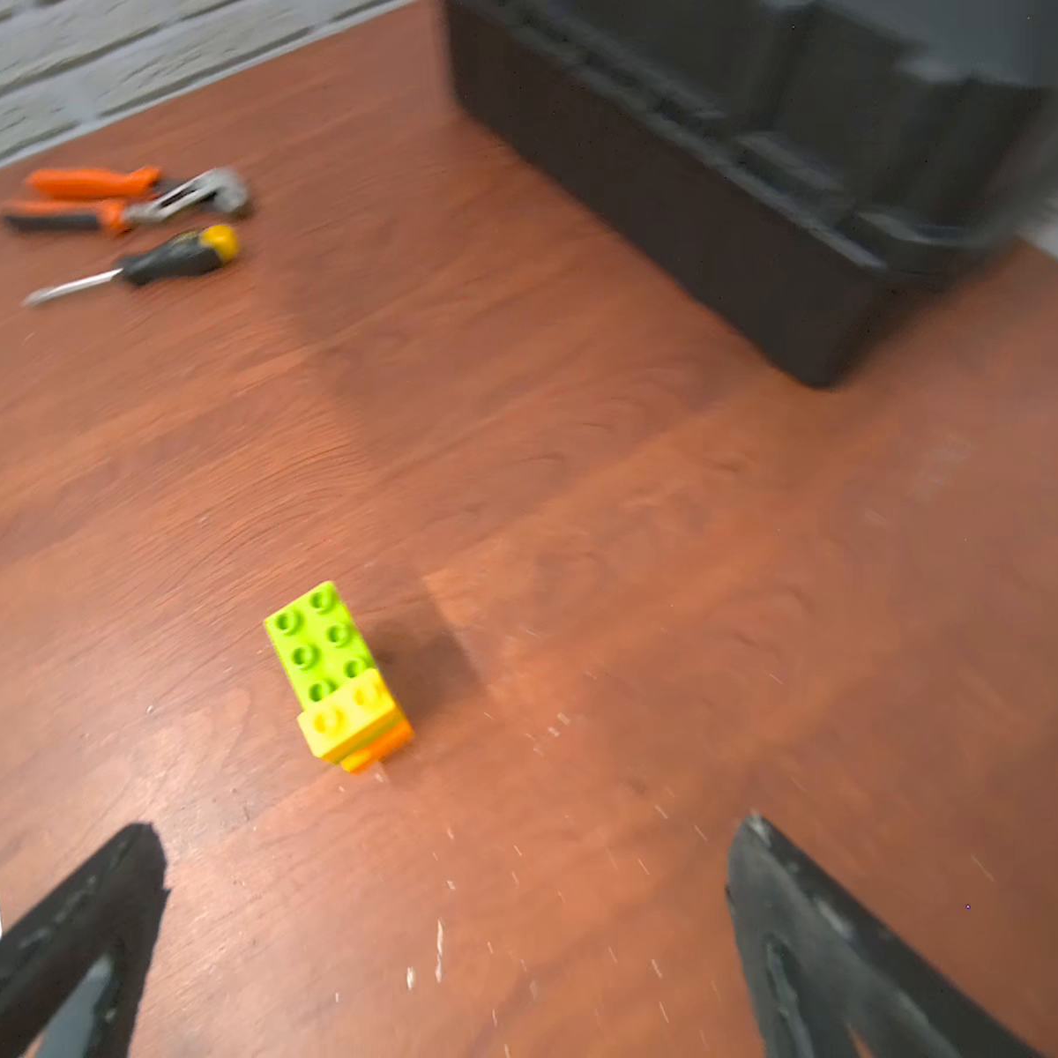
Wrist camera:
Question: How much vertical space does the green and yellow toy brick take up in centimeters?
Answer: I'd say 7.7 centimetres.

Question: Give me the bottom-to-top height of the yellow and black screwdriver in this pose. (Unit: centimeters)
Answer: Its top is 1.9 centimetres up.

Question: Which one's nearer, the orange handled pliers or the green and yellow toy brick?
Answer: The green and yellow toy brick is nearer.

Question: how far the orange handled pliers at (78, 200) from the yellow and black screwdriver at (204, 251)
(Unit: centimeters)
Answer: About 15.7 centimetres, straight-line.

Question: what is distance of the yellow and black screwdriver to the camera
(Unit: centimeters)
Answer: The yellow and black screwdriver sits about 43.0 centimetres away.

